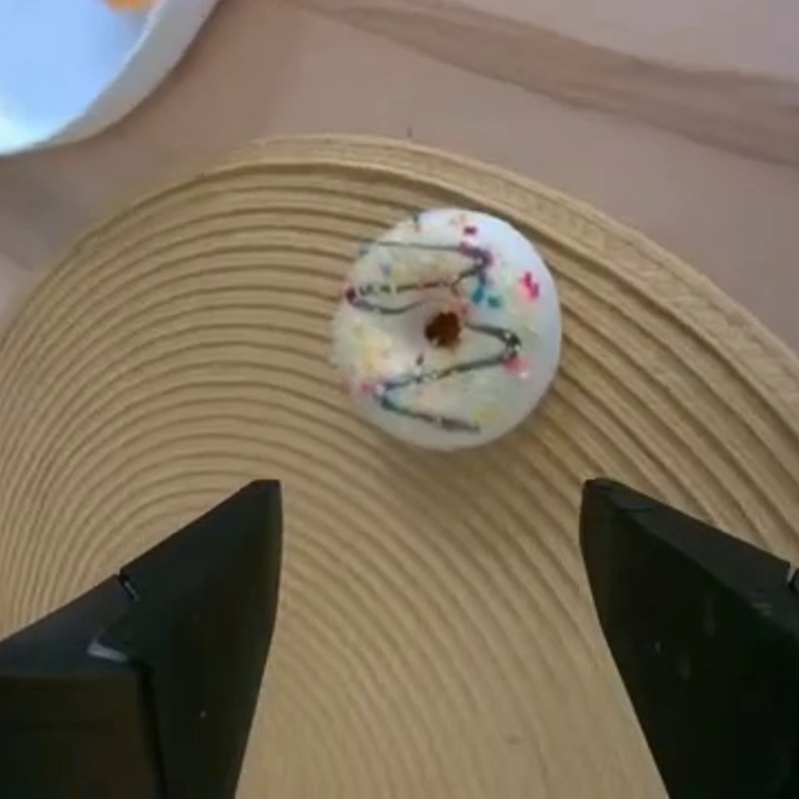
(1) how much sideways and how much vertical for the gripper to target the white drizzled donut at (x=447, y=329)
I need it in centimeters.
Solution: Right by 0.3 centimeters, up by 1.7 centimeters.
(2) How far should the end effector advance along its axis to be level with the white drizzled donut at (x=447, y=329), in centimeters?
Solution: 4.4 centimeters.
